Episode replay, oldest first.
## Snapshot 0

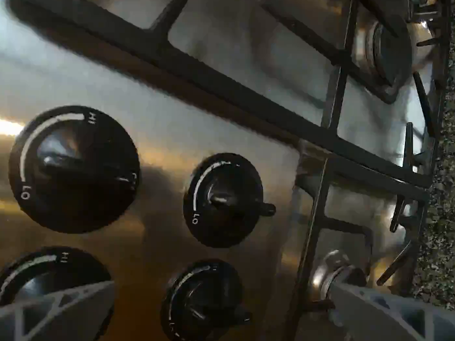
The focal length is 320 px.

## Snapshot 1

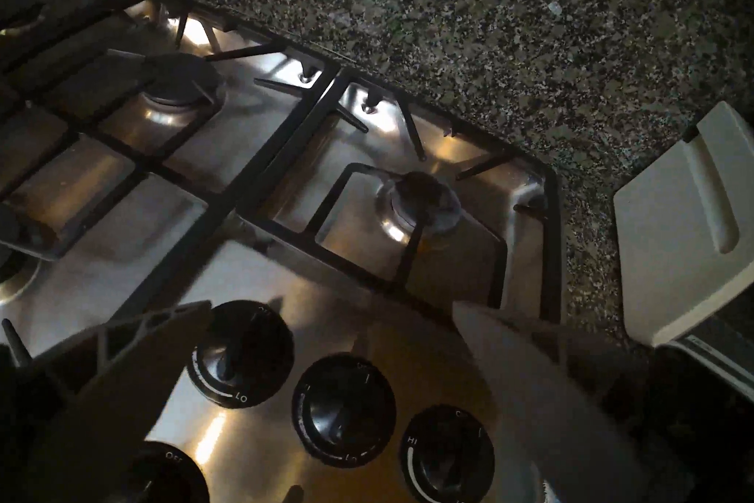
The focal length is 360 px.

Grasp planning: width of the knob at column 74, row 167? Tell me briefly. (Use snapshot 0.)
Roughly 68 mm.

